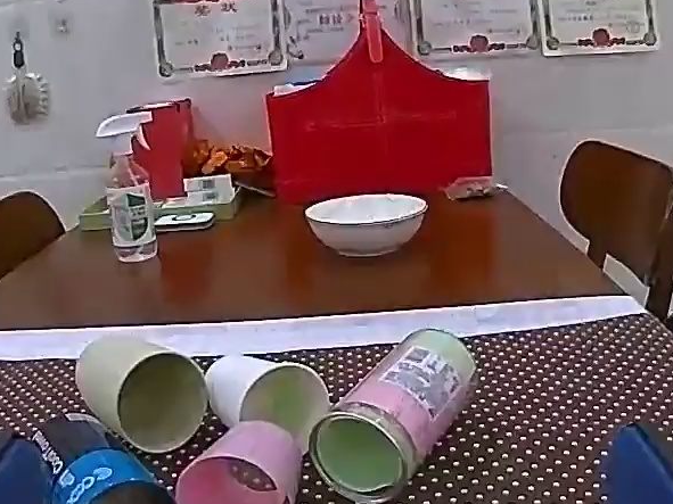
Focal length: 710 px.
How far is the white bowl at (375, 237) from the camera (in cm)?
96.2
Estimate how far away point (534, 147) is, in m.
1.490
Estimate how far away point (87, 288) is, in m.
0.916
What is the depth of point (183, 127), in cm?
140.5
